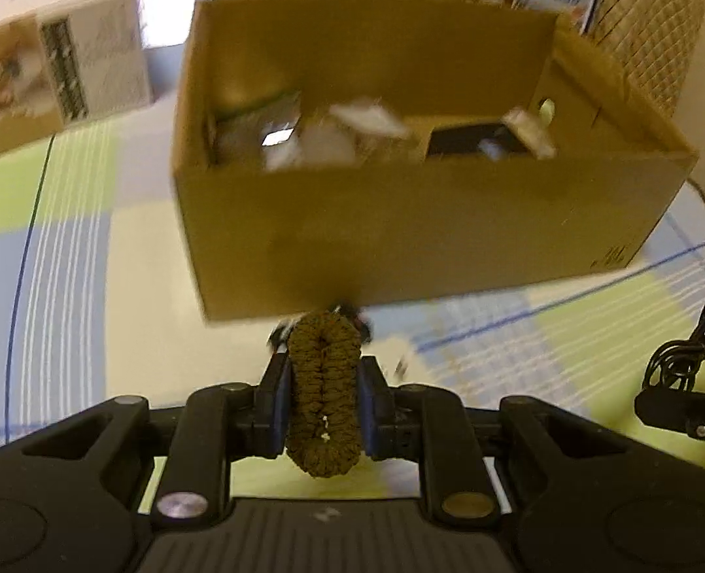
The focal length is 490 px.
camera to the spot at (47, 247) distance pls about 31.4 cm
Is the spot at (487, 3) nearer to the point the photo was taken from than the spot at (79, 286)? no
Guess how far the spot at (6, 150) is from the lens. about 36.1 cm
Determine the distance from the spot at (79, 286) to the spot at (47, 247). about 5.1 cm
